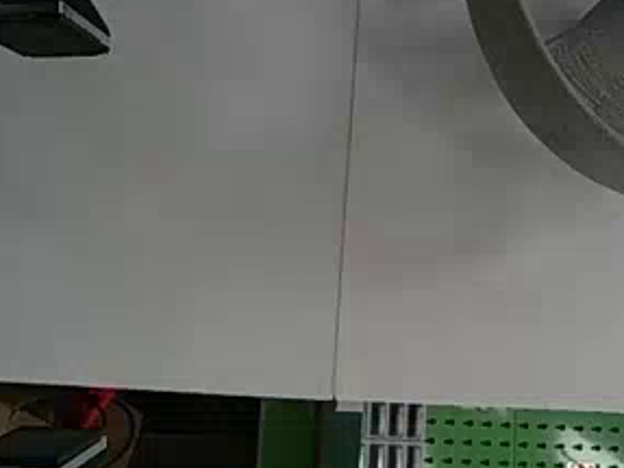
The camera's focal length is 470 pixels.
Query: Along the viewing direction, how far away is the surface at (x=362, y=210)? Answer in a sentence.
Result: It's roughly 35.4 cm from the lens.
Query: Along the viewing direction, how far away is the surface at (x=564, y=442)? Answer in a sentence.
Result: It's roughly 117.6 cm from the lens.
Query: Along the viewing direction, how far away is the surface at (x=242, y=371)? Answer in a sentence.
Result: It's roughly 34.6 cm from the lens.
